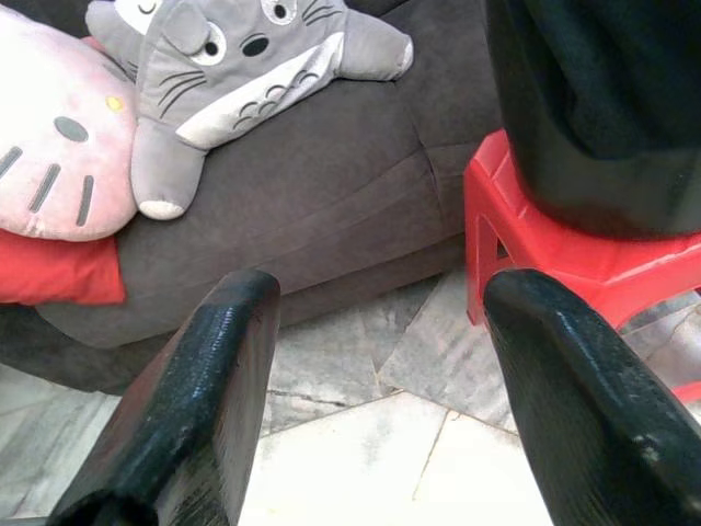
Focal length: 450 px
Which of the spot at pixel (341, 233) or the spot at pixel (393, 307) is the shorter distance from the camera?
The spot at pixel (341, 233) is closest.
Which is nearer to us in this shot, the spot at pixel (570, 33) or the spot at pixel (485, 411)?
That's the spot at pixel (570, 33).
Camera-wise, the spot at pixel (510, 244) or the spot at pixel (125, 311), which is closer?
The spot at pixel (510, 244) sits closer.
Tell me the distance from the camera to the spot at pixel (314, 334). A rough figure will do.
Depth: 36 in.
